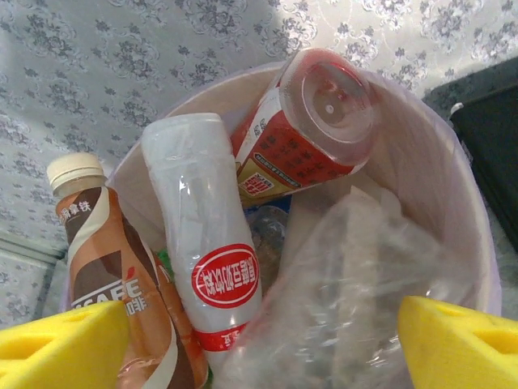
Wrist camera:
To grab the white bottle @ 186,147, do I steer left or right?
left

Q: fingertip offset to the bin @ 418,161 in gripper frame?
right 9.1 centimeters; up 1.2 centimeters; forward 10.3 centimeters

my fingertips and the brown bottle @ 112,265, less than 5 centimeters apart?
no

How far in front of the tool tip does the white bottle @ 186,147 sit along the gripper's pointing direction, ignoring sideways offset?
11.4 centimeters

